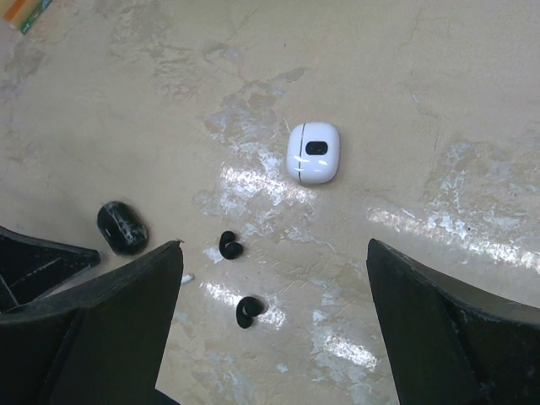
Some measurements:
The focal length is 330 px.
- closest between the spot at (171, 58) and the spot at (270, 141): The spot at (270, 141).
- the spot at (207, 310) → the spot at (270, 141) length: 17 cm.
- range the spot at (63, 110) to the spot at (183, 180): 22 cm.
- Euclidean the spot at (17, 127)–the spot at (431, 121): 52 cm.
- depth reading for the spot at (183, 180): 34 cm.
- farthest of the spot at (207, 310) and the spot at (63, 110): The spot at (63, 110).
